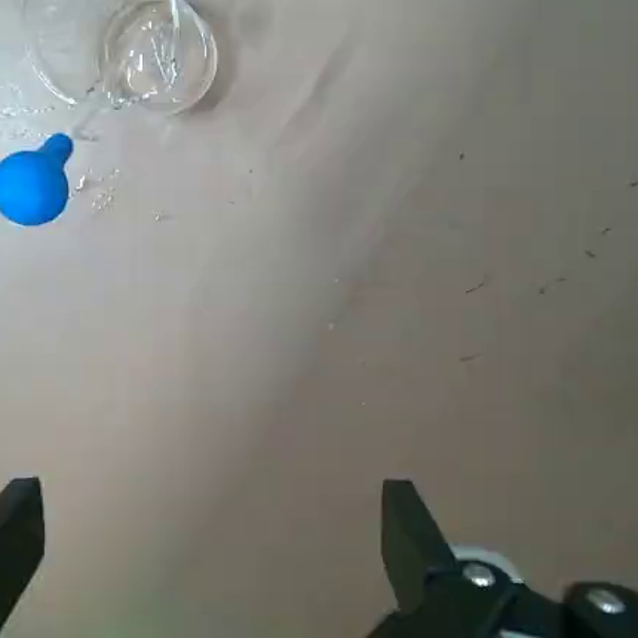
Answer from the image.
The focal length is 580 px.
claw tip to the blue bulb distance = 0.165 m
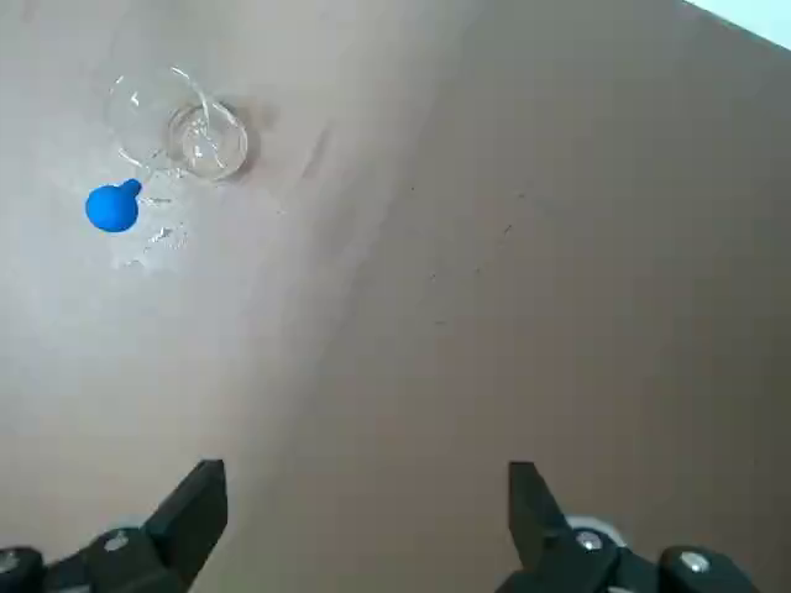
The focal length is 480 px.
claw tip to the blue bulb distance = 0.300 m
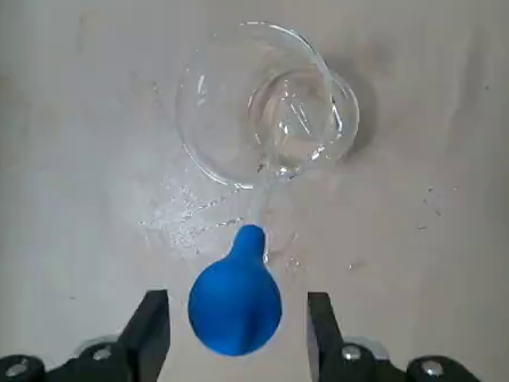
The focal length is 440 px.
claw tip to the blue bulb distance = 0.010 m
